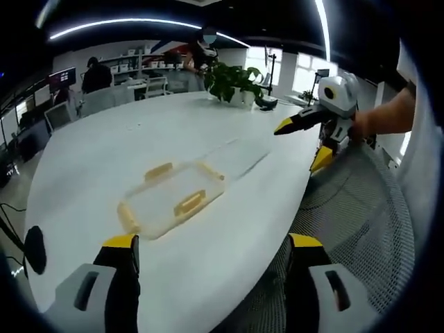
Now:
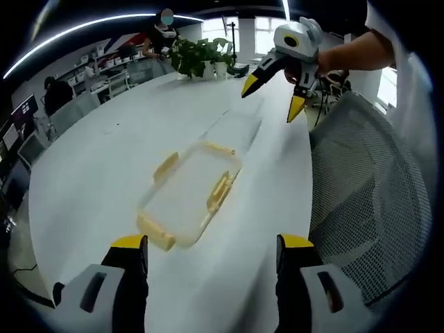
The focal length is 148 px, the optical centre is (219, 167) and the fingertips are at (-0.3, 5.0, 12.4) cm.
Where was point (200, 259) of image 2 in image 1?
[154, 253]
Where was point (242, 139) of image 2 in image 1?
[237, 168]
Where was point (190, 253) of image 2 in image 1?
[147, 245]
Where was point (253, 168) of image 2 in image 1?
[233, 196]
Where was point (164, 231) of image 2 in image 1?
[133, 220]
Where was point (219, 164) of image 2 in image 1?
[200, 182]
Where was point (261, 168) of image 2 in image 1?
[241, 198]
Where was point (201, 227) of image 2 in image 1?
[165, 229]
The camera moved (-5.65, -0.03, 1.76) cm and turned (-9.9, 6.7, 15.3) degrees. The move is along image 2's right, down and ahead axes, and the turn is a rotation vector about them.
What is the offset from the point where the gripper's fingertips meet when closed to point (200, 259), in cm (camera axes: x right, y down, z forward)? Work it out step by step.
Match in image 1: (154, 253)
Lens distortion: too large to triangulate
Estimated depth ≈ 15.0 cm
Right of the camera ≈ -2.3 cm
Down from the camera ≈ 10.8 cm
From the fingertips = (right, down, depth) - fingertips = (-2.3, 10.8, 15.0) - (-0.3, 5.0, 12.4) = (-2.0, 5.8, 2.6) cm
Is that point where the fingertips would close? no
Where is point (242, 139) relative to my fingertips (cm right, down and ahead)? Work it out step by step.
Match in image 1: (237, 168)
Lens distortion: small
Corrected for the turn = (237, 168) rotated by (9.9, -6.7, -15.3) degrees = (216, 140)
Disparity in x = 216 - 242 = -26 px
Pixels from centre = 216 - 219 = -3 px
Depth = (focal length * move right - pixels from centre * move ahead) / disparity = (148 * (-5.65) - (-3) * 1.76) / (-26) = (-836.2 - (-5.28)) / (-26) = -830.92 / (-26) = 32.0 cm
Right of the camera ≈ 5.1 cm
Down from the camera ≈ -6.4 cm
From the fingertips = (right, down, depth) - fingertips = (5.1, -6.4, 32.0) - (-0.3, 5.0, 12.4) = (5.4, -11.4, 19.6) cm
Is that point where the fingertips would close? no
